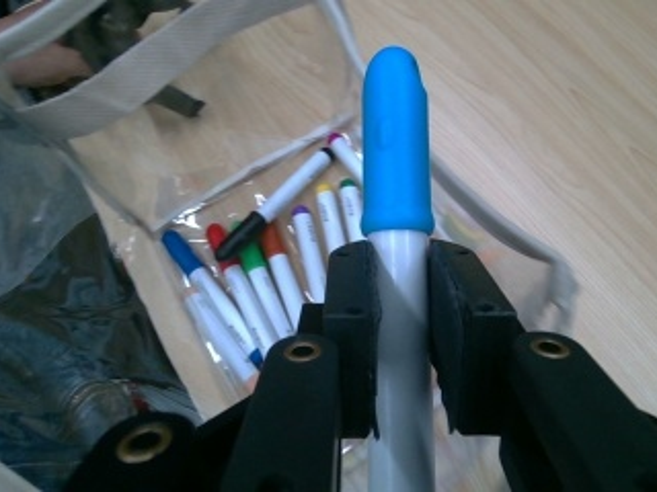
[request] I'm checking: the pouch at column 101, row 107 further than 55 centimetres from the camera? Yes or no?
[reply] no
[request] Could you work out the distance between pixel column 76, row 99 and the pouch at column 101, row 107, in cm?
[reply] 1.3 centimetres
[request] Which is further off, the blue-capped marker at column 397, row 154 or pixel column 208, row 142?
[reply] pixel column 208, row 142
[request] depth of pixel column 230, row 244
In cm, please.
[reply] 34.2 centimetres
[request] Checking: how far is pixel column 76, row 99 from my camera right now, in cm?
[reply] 22.7 centimetres
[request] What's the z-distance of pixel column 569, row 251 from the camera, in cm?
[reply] 34.1 centimetres
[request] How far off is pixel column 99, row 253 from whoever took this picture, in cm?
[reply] 40.0 centimetres
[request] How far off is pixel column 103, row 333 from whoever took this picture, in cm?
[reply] 38.8 centimetres
